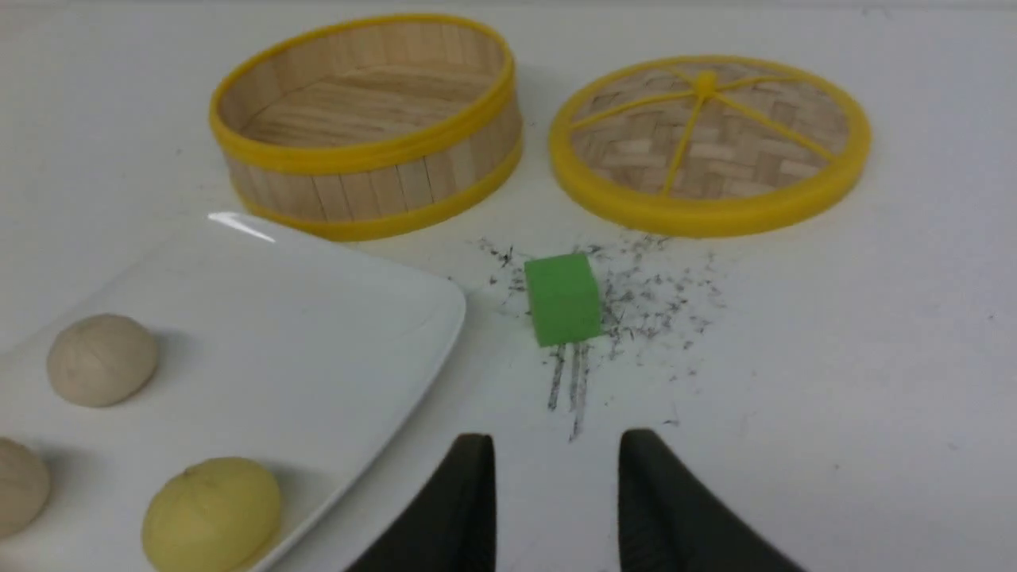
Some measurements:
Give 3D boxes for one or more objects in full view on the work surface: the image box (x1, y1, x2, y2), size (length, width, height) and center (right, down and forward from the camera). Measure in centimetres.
- green block: [524, 253, 601, 347]; [3.5, 3.1, 3.4]; [3.0, 0.9, 39.0] cm

